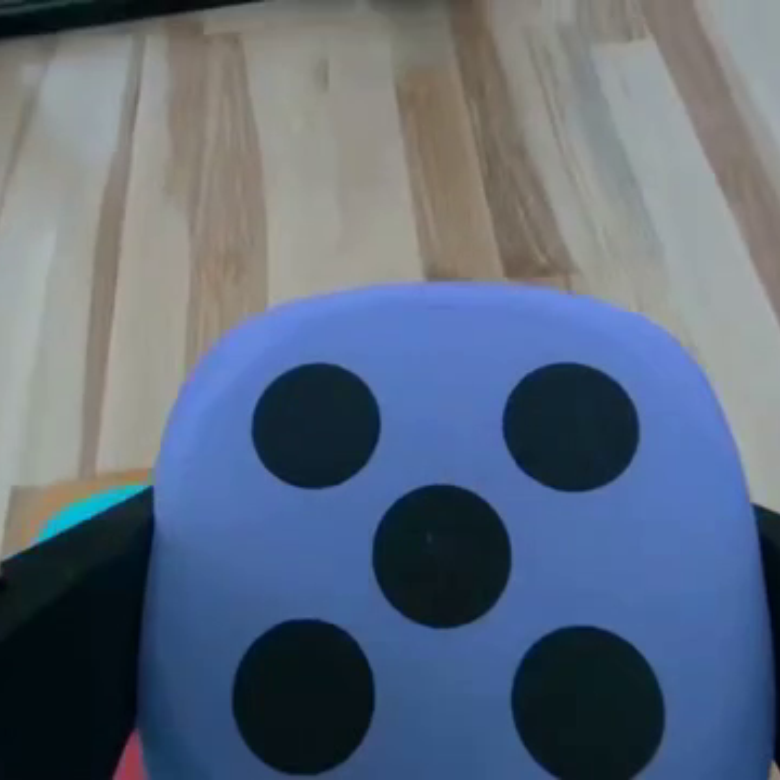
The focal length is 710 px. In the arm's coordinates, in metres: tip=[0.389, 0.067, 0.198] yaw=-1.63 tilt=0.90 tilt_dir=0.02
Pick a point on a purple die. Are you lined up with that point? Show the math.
Purple die: pixel (458, 575)
Going straight down, the gripper lands at: (438, 512)
Error right in the picture ~ 0.001 m
Error up in the picture ~ -0.017 m
Picture right, in the arm's axes = (cos(yaw), sin(yaw)) = (cos(-1.63), sin(-1.63)) = (-0.059, -0.998)
Picture up, in the arm's axes = (-sin(yaw), cos(yaw)) = (0.998, -0.059)
Move = error right * picture right + error up * picture up = 0.001 * (-0.059, -0.998) + (-0.017) * (0.998, -0.059) = (-0.017, 0.000) m
Goal = tip + move = (0.389, 0.067) + (-0.017, 0.000) = (0.372, 0.067) m
Length of the move = sqrt((-0.017)**2 + 0.000**2) = 0.017 m
Lined up (within 0.02 m)? 0.017 < 0.02, so yes
